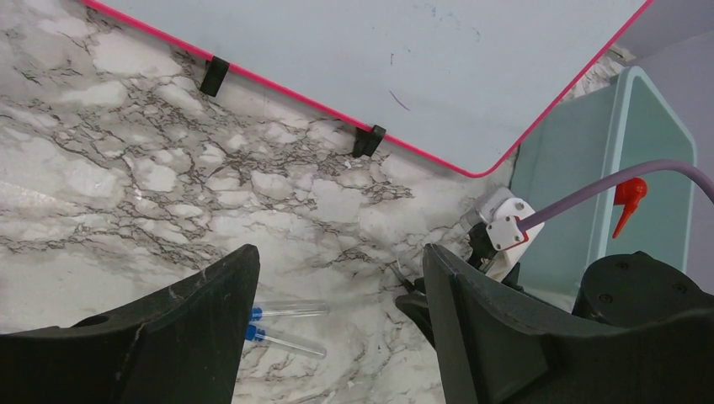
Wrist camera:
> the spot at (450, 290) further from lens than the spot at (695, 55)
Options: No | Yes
No
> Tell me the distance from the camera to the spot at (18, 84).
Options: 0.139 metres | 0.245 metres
0.245 metres
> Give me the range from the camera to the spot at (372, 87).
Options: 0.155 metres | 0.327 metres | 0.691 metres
0.327 metres
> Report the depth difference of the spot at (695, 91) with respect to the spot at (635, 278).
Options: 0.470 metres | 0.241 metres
0.470 metres
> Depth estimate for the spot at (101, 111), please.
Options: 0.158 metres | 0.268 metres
0.268 metres
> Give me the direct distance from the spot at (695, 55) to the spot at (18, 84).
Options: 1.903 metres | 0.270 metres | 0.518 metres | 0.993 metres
0.993 metres
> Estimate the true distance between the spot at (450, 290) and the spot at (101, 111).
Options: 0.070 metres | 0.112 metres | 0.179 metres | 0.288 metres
0.288 metres
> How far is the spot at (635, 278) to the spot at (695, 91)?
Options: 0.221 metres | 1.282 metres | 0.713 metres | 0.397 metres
0.713 metres
